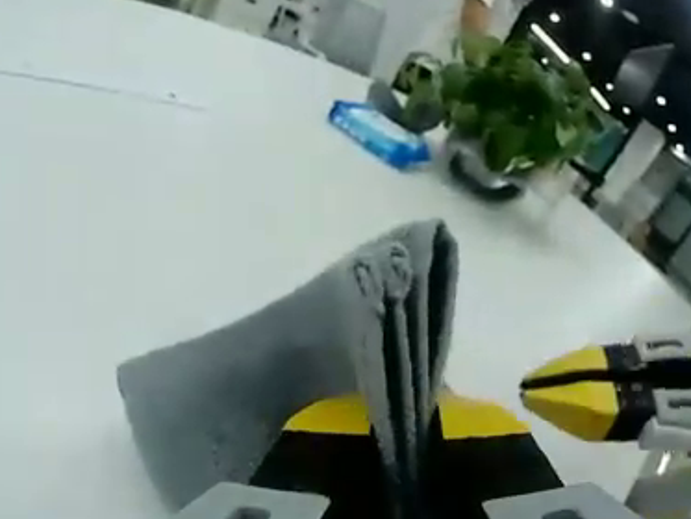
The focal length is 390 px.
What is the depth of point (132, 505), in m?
0.103
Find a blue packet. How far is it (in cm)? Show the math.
Pixel: (386, 139)
Endpoints: (334, 106), (423, 162)
Span in pixels = √((423 − 334)² + (162 − 106)²) = 105 px
Real span ≈ 17.7 cm
Depth = focal length × real span / span in pixels = 390 × 17.7 / 105 = 65.7 cm
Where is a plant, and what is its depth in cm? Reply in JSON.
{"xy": [528, 113], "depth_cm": 62.7}
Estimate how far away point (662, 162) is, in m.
4.822
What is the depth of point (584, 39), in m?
4.527
